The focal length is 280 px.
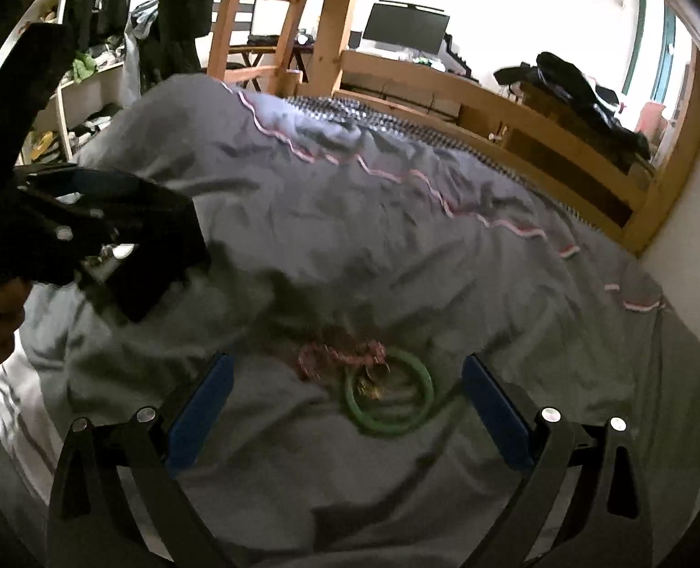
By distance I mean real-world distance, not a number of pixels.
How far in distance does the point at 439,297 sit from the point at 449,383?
8.4 cm

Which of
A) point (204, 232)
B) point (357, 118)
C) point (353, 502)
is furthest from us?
point (357, 118)

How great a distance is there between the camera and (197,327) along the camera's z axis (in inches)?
7.84

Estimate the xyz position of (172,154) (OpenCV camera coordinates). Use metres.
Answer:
(-0.240, -0.173, 0.291)

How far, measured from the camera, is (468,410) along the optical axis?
17.9 centimetres

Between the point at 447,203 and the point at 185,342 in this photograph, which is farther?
the point at 447,203

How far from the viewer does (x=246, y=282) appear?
22.2cm

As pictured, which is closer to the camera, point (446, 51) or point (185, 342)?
point (185, 342)

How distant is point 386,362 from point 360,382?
0.093ft

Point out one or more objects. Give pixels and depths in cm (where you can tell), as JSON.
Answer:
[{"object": "bed", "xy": [395, 204], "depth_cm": 31.5}, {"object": "green ring-shaped bangle", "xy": [388, 397]}, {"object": "pink beaded strand", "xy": [336, 353]}]

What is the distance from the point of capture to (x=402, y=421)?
0.648 feet

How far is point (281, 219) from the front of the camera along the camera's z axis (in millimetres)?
288

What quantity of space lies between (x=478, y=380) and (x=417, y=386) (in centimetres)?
13.4

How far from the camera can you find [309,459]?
0.539 feet

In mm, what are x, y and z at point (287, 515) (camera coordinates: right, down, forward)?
(-39, 147, 129)

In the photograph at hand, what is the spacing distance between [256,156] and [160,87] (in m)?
0.202

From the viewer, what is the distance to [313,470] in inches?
6.18

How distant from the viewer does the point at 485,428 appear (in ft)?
0.522
